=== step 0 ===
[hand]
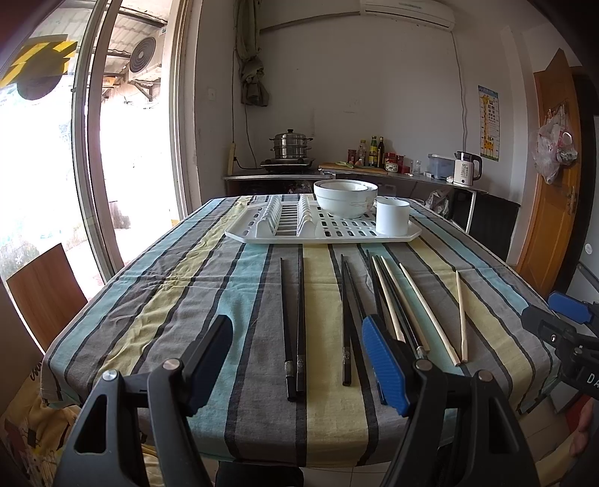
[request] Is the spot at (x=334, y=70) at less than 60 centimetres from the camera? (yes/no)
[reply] No
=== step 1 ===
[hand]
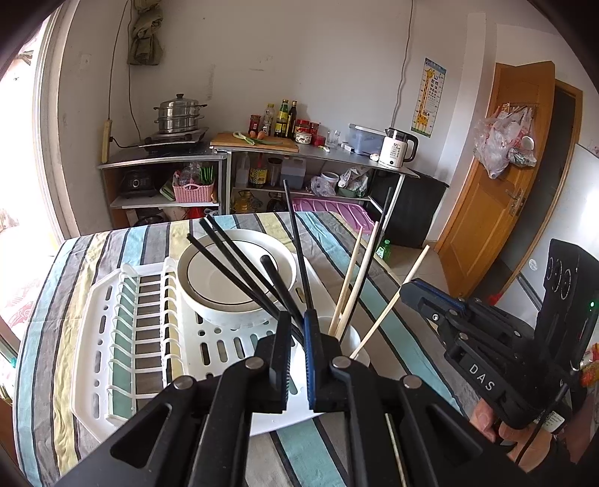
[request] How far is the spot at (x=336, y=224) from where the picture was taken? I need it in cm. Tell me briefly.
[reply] Maybe 56.9 centimetres.
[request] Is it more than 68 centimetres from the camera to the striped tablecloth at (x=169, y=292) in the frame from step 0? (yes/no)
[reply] No
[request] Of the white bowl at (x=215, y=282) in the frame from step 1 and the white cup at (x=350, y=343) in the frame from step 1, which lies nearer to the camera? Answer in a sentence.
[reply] The white cup is closer.
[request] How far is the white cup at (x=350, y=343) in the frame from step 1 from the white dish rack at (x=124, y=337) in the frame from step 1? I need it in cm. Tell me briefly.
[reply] roughly 29.1 centimetres
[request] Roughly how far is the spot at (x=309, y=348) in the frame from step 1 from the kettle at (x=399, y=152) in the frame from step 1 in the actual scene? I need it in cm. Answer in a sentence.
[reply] My estimate is 134.0 centimetres.
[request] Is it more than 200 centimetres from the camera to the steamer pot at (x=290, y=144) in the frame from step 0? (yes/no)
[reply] No
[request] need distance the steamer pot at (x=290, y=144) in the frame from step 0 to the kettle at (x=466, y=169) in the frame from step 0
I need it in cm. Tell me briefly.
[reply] Somewhere around 121.1 centimetres.
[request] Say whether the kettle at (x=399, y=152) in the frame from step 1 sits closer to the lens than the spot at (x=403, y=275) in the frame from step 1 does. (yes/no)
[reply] Yes
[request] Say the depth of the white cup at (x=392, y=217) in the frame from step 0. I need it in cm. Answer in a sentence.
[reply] It's about 40.0 centimetres away.
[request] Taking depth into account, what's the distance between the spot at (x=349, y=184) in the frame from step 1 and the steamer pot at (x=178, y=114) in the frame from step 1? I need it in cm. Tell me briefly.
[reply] About 119.0 centimetres.
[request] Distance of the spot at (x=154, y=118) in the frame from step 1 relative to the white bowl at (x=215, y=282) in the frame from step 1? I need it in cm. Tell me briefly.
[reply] Around 150.0 centimetres, point to point.
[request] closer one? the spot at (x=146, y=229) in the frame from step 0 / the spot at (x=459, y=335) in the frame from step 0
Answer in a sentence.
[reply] I'd say the spot at (x=459, y=335) in the frame from step 0.
